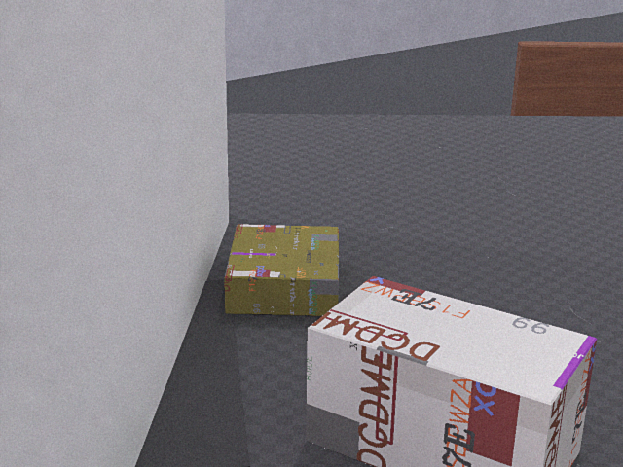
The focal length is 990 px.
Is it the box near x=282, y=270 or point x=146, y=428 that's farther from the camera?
The box near x=282, y=270

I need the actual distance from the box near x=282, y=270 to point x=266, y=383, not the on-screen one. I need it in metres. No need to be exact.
0.09 m

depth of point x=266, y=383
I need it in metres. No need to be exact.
0.56 m

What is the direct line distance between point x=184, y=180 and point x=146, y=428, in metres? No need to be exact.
0.15 m

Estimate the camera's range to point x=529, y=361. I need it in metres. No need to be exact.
0.46 m

